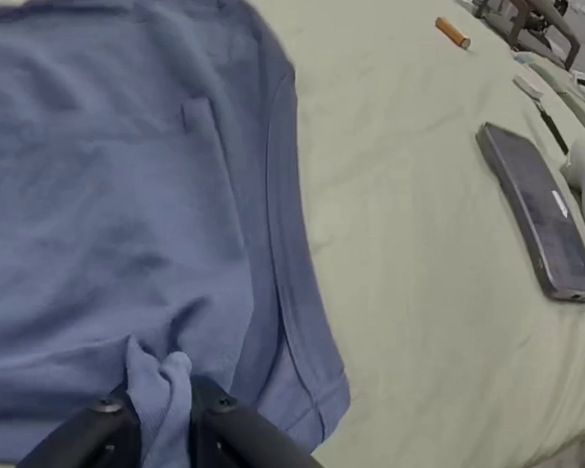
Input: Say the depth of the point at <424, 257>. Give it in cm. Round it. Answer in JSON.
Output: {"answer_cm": 21}
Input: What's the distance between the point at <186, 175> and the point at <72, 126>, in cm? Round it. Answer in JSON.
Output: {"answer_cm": 9}
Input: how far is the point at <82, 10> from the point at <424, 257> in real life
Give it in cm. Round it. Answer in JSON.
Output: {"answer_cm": 37}
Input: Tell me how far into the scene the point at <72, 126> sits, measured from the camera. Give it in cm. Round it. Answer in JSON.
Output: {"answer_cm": 19}
